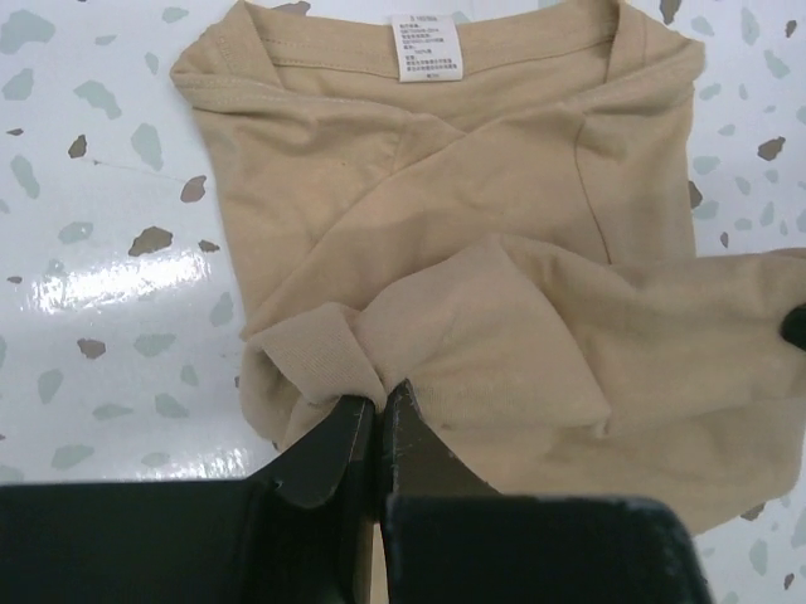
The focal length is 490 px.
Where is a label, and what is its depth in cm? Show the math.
Location: (426, 38)
Edge pixels: (396, 50), (459, 45)
Size in the image = √((459 − 396)² + (50 − 45)²) = 63 px
Physical size ≈ 3.1 cm
Distance = focal length × physical size ÷ size in the image = 490 × 3.1 ÷ 63 = 24.1 cm
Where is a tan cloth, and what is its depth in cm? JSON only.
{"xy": [375, 235], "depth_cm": 21.7}
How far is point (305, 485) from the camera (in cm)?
7.1
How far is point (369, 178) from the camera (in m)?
0.224
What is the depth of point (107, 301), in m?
0.209
